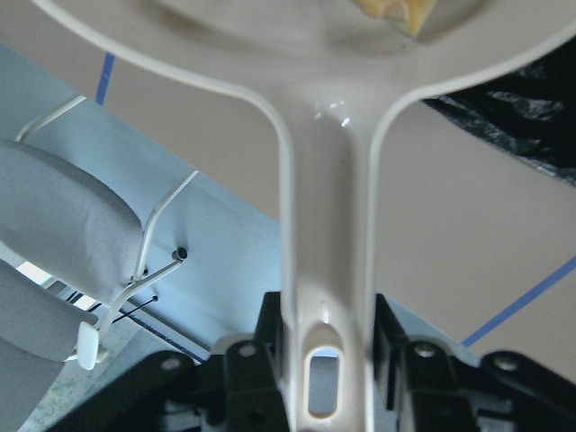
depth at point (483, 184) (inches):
13.8
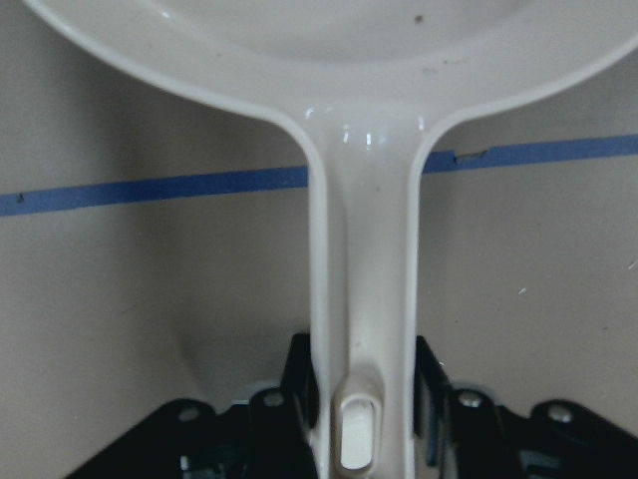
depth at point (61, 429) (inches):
9.6
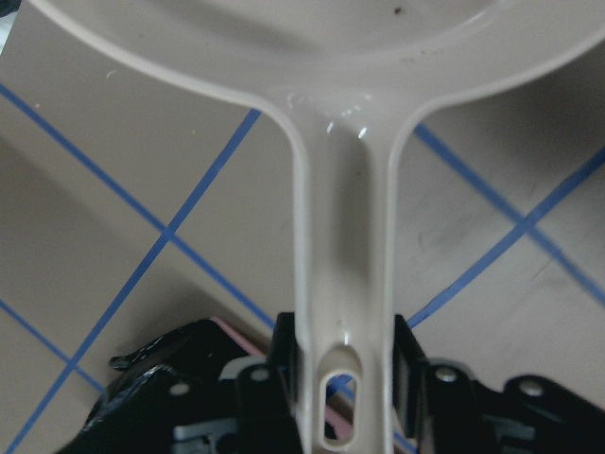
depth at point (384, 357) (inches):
5.1
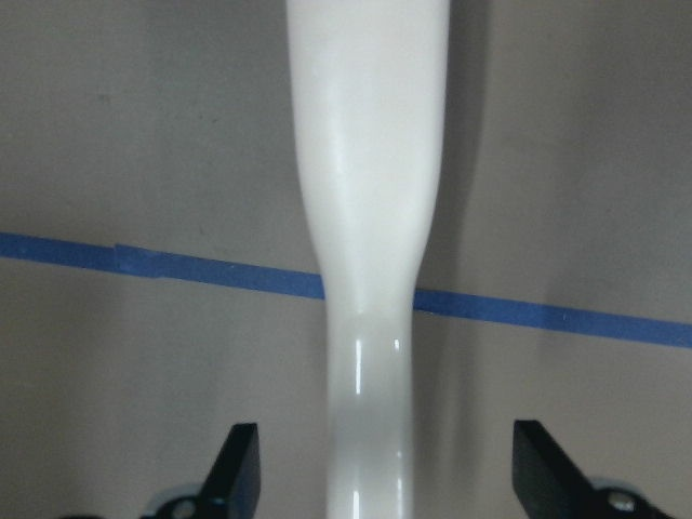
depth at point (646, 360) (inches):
7.9
